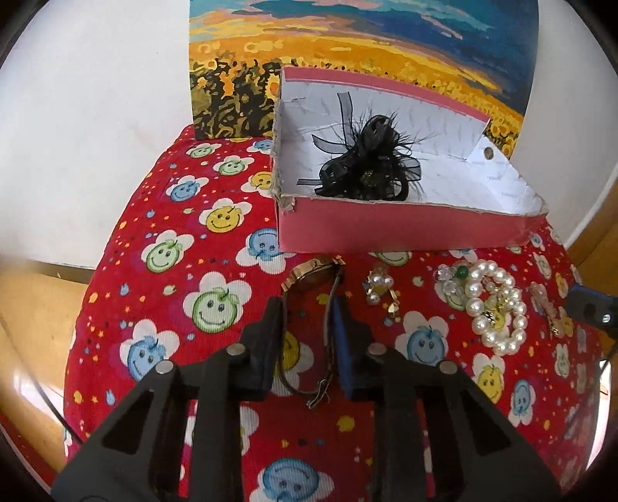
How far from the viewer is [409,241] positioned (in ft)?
0.493

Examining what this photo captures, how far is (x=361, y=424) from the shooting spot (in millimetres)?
92

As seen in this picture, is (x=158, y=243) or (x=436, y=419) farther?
(x=158, y=243)

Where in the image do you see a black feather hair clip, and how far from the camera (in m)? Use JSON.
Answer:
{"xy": [367, 166], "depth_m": 0.148}

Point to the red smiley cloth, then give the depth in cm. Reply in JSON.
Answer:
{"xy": [216, 270], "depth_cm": 14.2}

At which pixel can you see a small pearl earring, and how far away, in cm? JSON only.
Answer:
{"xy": [381, 290], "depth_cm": 13.7}

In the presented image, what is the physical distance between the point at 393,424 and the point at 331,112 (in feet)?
0.876

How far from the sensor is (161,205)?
6.96 inches

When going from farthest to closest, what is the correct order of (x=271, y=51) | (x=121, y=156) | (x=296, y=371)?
(x=121, y=156) → (x=271, y=51) → (x=296, y=371)

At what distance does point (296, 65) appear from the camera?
0.206 metres

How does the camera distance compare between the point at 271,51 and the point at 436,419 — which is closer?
the point at 436,419

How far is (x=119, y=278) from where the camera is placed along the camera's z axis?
128mm

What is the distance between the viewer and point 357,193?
163 mm

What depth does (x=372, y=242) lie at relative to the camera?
148 mm

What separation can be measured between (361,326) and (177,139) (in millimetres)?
312

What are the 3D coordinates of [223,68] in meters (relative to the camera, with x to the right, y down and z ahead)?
(-0.092, -0.200, 0.200)

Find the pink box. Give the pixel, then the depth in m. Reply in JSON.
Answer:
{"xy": [386, 228], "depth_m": 0.137}

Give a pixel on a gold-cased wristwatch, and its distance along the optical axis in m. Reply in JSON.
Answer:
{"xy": [313, 270], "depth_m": 0.124}

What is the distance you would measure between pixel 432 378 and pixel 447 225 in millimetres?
108

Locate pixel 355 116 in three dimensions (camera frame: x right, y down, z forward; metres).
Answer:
(0.057, -0.146, 0.236)

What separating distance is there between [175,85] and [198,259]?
279mm

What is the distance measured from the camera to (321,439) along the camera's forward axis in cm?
8.7

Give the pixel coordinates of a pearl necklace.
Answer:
(494, 305)
